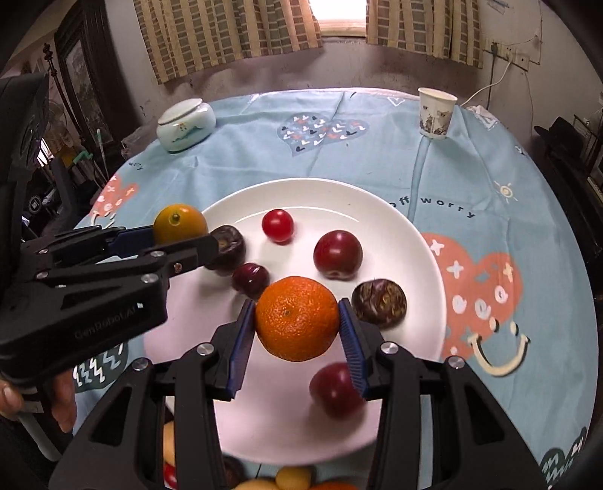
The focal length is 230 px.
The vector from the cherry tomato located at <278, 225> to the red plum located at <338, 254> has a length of 6.8cm.
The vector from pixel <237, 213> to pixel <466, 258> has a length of 24.9cm.
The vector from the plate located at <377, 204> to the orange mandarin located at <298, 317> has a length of 14.7cm.
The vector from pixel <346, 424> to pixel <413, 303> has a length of 10.5cm.
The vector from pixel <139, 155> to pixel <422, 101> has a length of 62.4cm.
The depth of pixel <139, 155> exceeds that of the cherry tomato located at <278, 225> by 22.9cm.
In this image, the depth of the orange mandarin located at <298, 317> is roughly 10.2cm.
